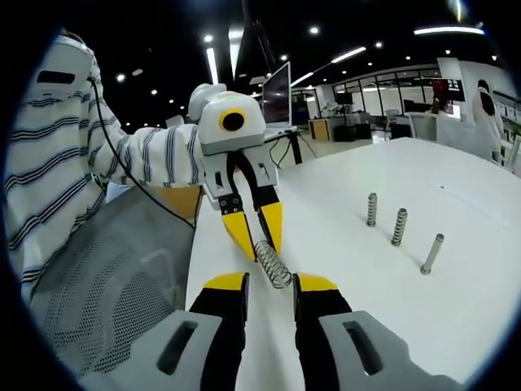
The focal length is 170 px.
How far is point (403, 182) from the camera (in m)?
0.340
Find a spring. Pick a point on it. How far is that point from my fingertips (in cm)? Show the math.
Where the fingertips would meet: at (272, 278), depth ≈ 12.5 cm
Spring: at (274, 264), depth ≈ 12.6 cm
Ahead = object depth - fingertip depth = 12.6 - 12.5 = 0.1 cm
Right of the fingertips ≈ 0.2 cm
Down from the fingertips ≈ -1.2 cm
Straight-line distance = √(ahead² + right² + down²) = √(0.1² + 0.2² + (-1.2)²) = 1.2 cm
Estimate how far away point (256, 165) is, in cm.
19.0
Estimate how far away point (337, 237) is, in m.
0.254
